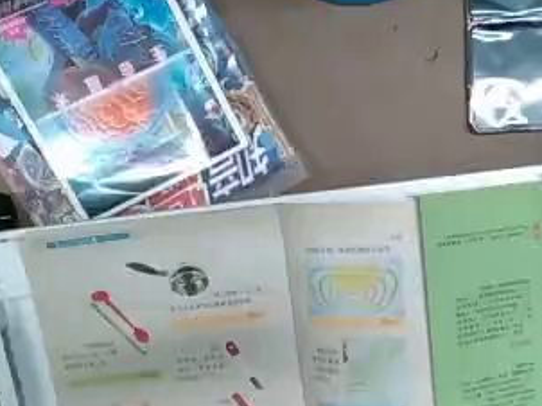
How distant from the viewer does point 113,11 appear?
0.55 meters

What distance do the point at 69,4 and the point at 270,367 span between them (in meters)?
0.30

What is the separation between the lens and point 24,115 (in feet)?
1.76

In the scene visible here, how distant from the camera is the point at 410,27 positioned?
1.795 feet

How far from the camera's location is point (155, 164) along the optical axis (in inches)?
21.98

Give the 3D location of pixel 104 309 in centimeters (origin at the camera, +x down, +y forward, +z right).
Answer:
(7.0, 46.1, -10.7)

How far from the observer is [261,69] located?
562 millimetres

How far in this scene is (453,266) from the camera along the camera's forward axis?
40.9 centimetres

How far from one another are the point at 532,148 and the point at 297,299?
243 mm

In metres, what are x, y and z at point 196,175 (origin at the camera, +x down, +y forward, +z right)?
(-0.021, 0.563, -0.057)

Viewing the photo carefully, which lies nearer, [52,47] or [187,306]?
[187,306]

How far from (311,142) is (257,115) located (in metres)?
0.05

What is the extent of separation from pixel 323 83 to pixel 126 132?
6.16 inches

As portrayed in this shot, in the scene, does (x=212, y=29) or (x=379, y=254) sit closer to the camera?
(x=379, y=254)

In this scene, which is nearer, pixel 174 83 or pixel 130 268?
pixel 130 268

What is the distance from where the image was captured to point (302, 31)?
0.56 metres

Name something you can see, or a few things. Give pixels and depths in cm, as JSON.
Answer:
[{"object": "green leaf", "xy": [496, 331], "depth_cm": 41.7}, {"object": "book", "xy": [307, 365], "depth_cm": 44.4}, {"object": "magazine", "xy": [79, 44], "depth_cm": 54.6}, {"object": "dark phone", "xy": [510, 17], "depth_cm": 53.3}]

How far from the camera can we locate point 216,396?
0.46 m
